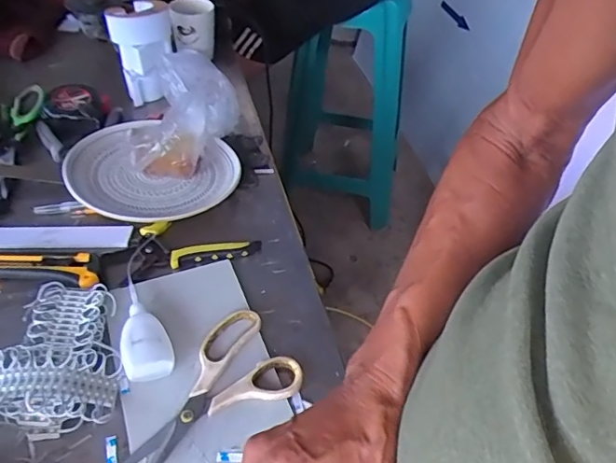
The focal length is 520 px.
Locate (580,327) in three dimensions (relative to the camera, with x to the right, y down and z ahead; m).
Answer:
(0.117, 0.041, 0.225)

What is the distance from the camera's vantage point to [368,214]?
5.569ft

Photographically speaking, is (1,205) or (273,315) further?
(1,205)

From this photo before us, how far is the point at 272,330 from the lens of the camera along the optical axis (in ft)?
1.75

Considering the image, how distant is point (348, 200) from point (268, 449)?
1.43 m

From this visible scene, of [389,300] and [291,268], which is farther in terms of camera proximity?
[291,268]

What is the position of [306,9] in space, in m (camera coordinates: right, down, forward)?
(-0.004, -0.521, 1.236)

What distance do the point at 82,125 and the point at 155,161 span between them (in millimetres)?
168

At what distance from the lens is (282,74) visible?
1.45 meters

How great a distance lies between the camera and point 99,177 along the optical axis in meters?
0.64

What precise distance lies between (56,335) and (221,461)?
0.20 metres

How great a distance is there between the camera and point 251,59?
4.279 feet

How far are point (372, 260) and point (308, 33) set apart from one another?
69.6cm

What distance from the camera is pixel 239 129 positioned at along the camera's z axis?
759mm

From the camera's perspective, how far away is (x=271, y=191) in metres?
0.69

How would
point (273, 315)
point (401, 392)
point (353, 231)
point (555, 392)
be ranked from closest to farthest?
point (555, 392) < point (401, 392) < point (273, 315) < point (353, 231)

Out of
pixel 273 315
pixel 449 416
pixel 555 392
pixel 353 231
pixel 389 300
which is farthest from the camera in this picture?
pixel 353 231

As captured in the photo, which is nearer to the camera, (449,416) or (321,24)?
(449,416)

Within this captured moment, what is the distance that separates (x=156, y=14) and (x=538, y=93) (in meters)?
0.63

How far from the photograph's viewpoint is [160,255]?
590 mm

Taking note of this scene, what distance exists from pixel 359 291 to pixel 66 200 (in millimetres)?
1044

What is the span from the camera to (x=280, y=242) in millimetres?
621

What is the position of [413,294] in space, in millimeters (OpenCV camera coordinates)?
(69, 41, 342)
